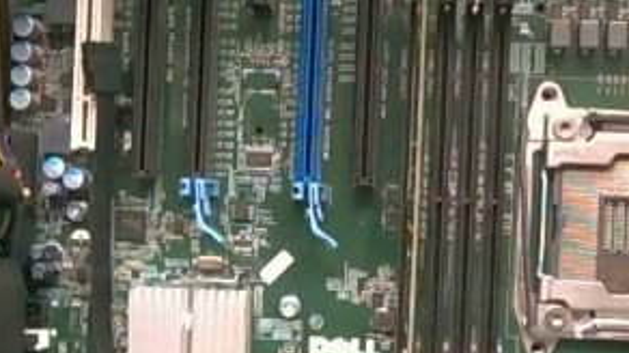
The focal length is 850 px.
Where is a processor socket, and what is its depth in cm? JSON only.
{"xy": [621, 188], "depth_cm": 31.0}
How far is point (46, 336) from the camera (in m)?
0.320
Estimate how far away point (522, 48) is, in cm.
31.5
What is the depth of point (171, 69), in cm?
31.9
